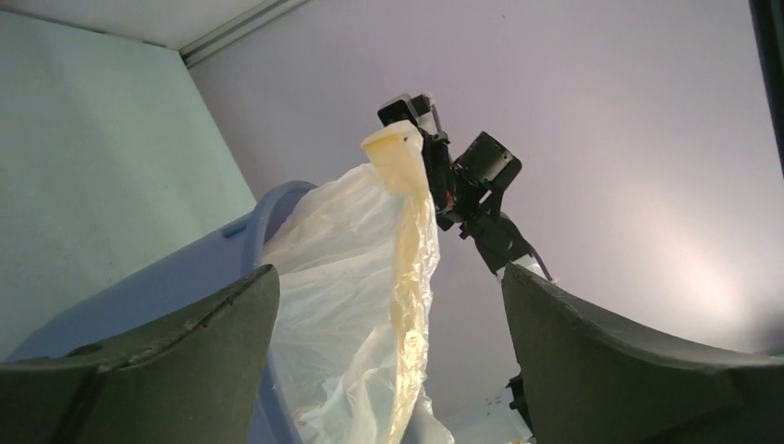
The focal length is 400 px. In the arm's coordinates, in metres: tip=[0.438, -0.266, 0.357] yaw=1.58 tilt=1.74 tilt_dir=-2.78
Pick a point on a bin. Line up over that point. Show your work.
Bin: at (208, 264)
Going straight down, the gripper lands: left of the image
Error right in the image ≈ -0.005 m (measured in the arm's xy plane; from this camera angle, the point appears right of the landing spot)
Error up in the image ≈ 0.077 m
Image right, in the arm's axes = (cos(yaw), sin(yaw)) = (cos(1.58), sin(1.58)) = (-0.009, 1.000)
Image up, in the arm's axes = (-sin(yaw), cos(yaw)) = (-1.000, -0.009)
Move = error right * image right + error up * image up = -0.005 * (-0.009, 1.000) + 0.077 * (-1.000, -0.009) = (-0.077, -0.006) m
Goal = tip + move = (0.438, -0.266) + (-0.077, -0.006) = (0.361, -0.272) m
Length of the move = sqrt((-0.077)^2 + (-0.006)^2) = 0.077 m
Lined up before the move (within 0.02 m)? 0.077 >= 0.02, so no
